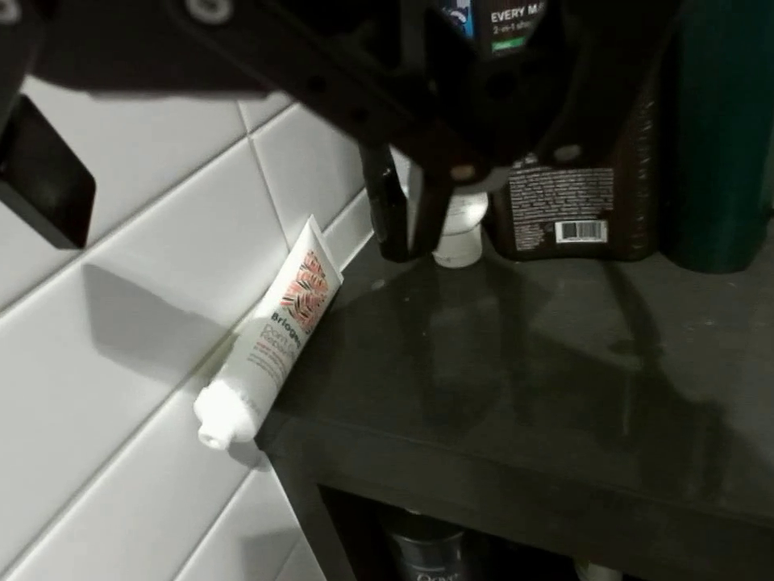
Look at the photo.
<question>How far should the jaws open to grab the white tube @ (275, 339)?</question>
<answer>3.1 cm.</answer>
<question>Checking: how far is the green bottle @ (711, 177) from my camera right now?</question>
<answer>25.5 cm.</answer>
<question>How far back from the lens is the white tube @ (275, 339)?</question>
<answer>26.7 cm.</answer>
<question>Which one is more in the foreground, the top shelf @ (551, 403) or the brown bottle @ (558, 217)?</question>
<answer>The top shelf.</answer>
